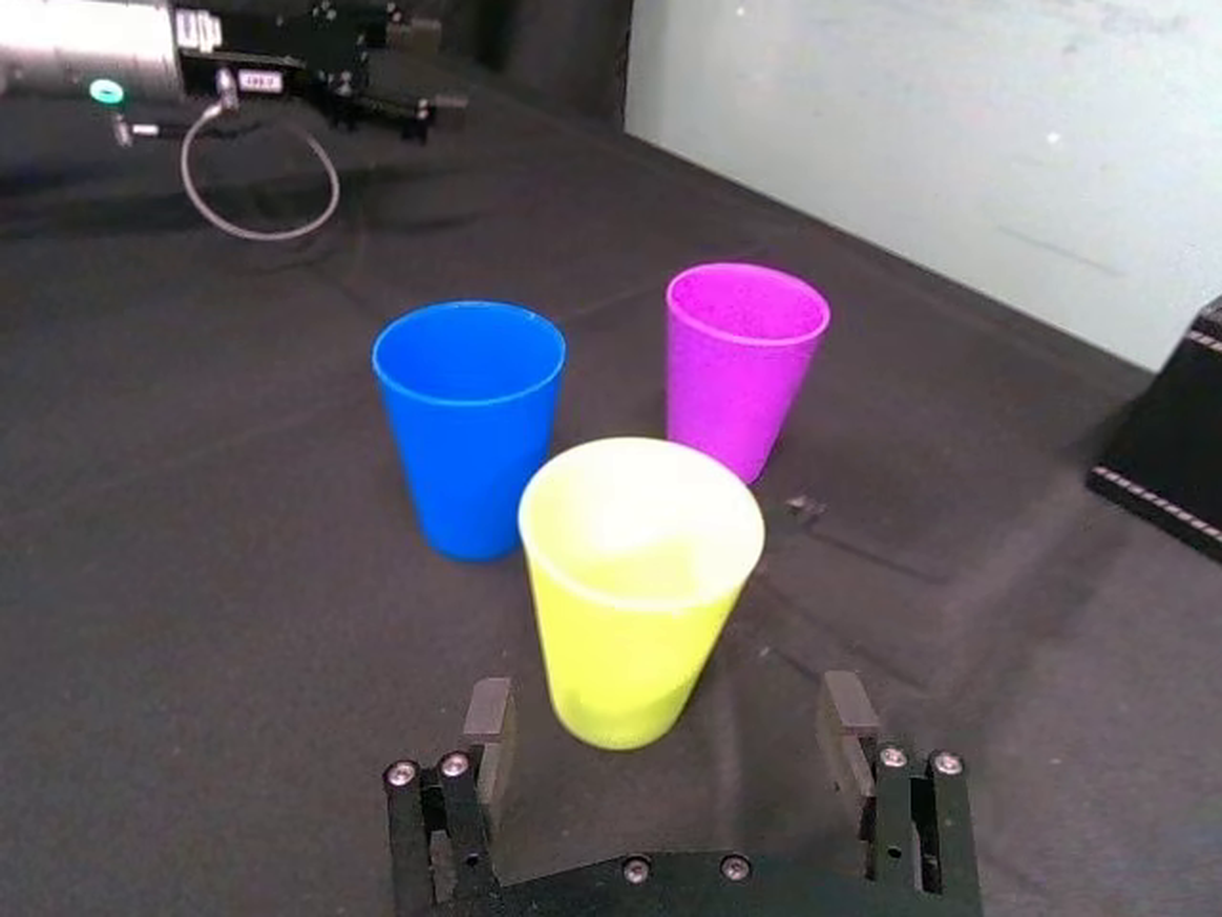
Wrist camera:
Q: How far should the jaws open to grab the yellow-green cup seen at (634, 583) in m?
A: 0.056 m.
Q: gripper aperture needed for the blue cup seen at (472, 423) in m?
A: 0.053 m.
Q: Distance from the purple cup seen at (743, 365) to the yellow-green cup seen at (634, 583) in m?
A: 0.095 m.
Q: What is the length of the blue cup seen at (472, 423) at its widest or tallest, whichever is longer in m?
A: 0.096 m.
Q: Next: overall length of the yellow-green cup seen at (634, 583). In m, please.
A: 0.088 m.
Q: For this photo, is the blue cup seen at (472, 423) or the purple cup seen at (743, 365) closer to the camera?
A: The blue cup.
